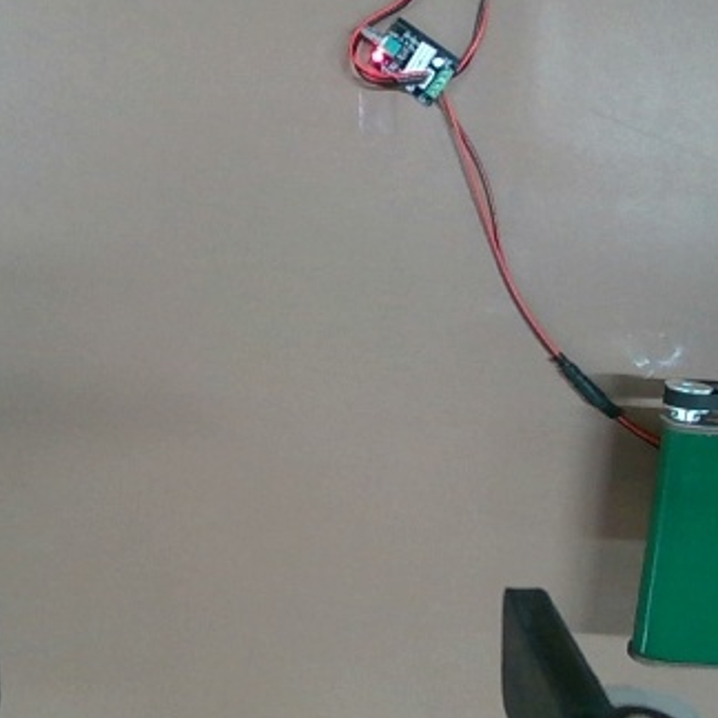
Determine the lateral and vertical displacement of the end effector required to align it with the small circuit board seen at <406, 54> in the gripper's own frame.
right by 72 mm; up by 175 mm
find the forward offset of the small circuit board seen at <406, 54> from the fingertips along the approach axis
395 mm
